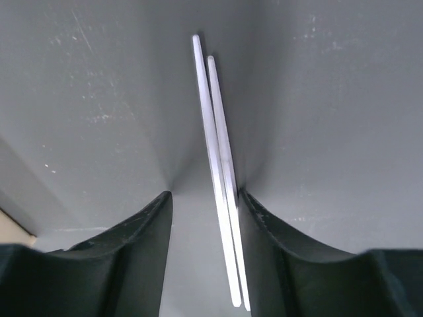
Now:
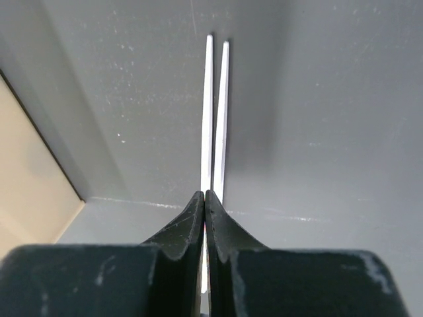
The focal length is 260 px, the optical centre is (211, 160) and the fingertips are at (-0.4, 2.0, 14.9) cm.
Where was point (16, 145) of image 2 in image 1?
out of view
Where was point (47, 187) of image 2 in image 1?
out of view
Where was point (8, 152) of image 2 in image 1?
out of view
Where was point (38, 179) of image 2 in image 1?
out of view
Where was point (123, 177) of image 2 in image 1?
[66, 206]
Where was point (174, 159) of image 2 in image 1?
[112, 181]
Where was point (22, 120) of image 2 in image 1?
out of view
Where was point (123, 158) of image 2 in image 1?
[59, 186]
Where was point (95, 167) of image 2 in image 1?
[34, 201]
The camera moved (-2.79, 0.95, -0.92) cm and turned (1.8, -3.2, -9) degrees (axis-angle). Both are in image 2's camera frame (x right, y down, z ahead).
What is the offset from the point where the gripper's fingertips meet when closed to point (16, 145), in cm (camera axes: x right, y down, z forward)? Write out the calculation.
Match in image 1: out of view, so can't triangulate
Estimated depth: about 15.8 cm
Right of the camera: about -12.1 cm
Down from the camera: about -0.9 cm
From the fingertips = (right, down, depth) - fingertips = (-12.1, -0.9, 15.8) - (-0.4, 2.0, 14.9) = (-11.7, -2.9, 0.9) cm
Would closing now pinch that exact spot? no
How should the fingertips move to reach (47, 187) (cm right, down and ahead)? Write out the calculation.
Match in image 1: out of view, so can't triangulate
Estimated depth: about 18.0 cm
Right of the camera = (x - centre x) * depth / focal length = (47 - 211) * 18.0 / 260 = -11.4 cm
Down from the camera = (y - centre y) * depth / focal length = (187 - 160) * 18.0 / 260 = 1.9 cm
From the fingertips = (right, down, depth) - fingertips = (-11.4, 1.9, 18.0) - (-0.4, 2.0, 14.9) = (-11.0, -0.1, 3.1) cm
Would closing now pinch that exact spot? no
